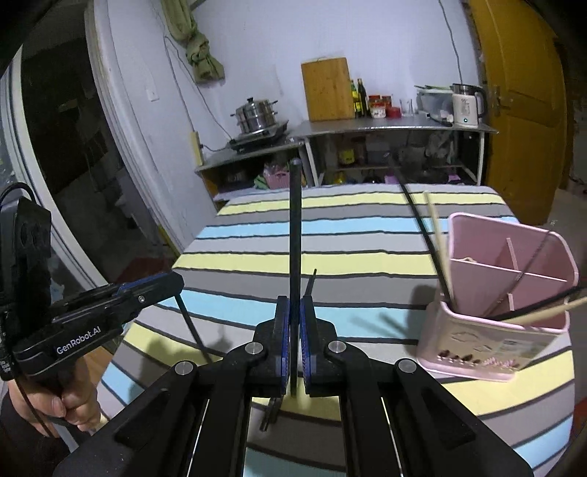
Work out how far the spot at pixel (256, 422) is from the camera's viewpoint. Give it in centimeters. That's 19.2 centimeters.
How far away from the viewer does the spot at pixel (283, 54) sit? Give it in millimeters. 1117 millimeters.
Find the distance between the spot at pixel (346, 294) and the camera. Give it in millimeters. I'd say 304 millimeters.
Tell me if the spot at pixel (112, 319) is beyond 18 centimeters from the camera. No
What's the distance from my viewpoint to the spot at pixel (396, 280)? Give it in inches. 11.6 inches.
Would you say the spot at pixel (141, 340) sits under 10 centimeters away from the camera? No
